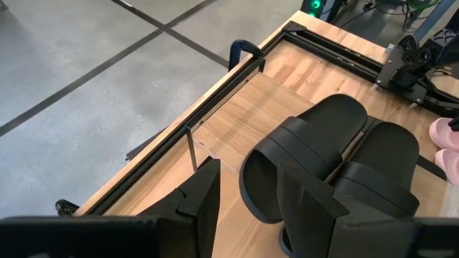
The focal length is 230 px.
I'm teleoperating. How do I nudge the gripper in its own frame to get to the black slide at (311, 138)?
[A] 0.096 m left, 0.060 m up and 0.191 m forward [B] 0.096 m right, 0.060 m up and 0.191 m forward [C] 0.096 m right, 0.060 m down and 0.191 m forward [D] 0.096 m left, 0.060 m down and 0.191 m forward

C

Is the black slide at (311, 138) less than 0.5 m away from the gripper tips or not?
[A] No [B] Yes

B

